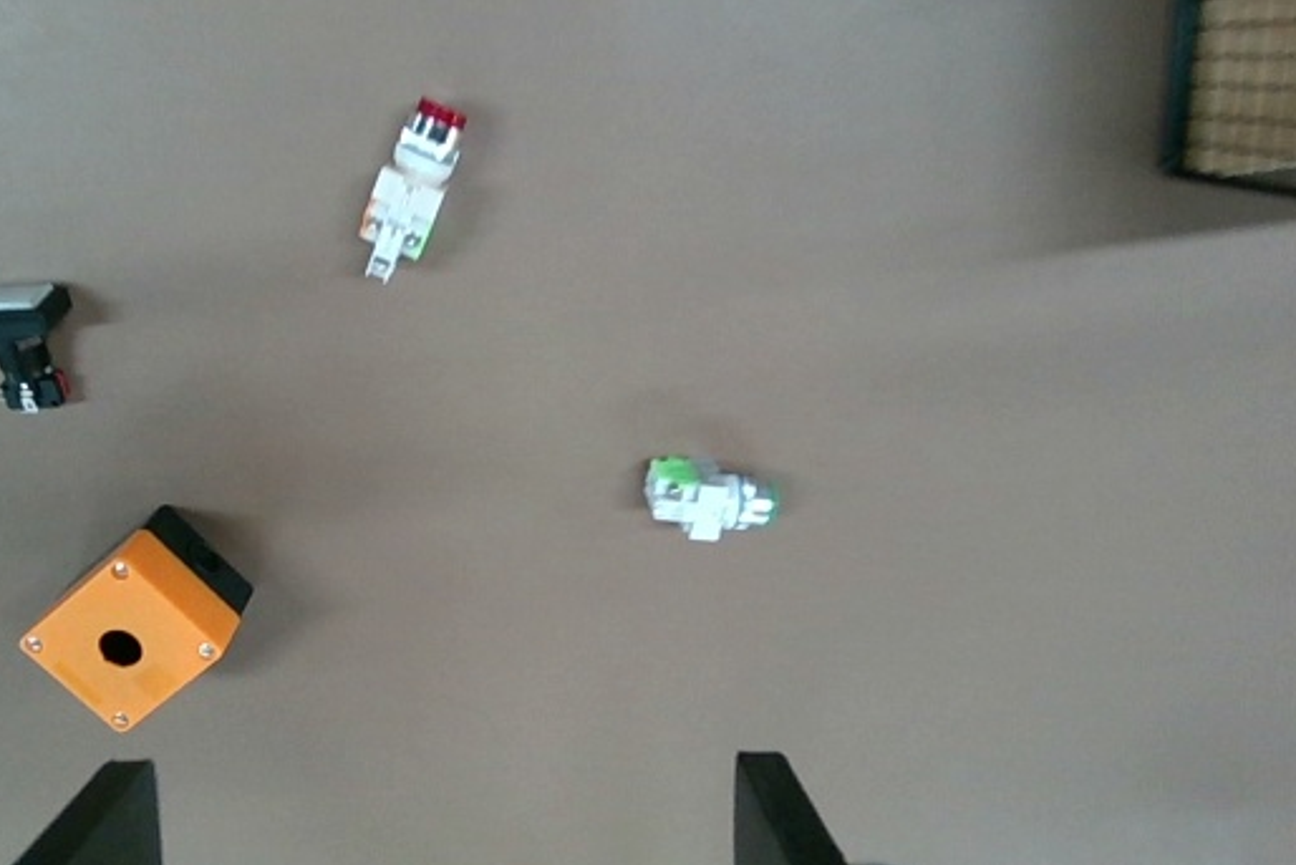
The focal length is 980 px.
the orange box aperture needed = 98 mm
the orange box distance from viewpoint = 474 mm
